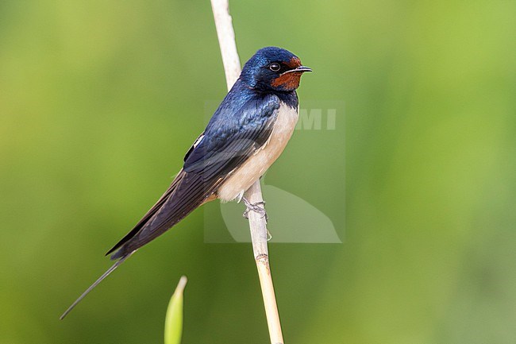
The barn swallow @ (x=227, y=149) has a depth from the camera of 0.487m.
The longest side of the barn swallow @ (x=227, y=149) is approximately 0.180m.
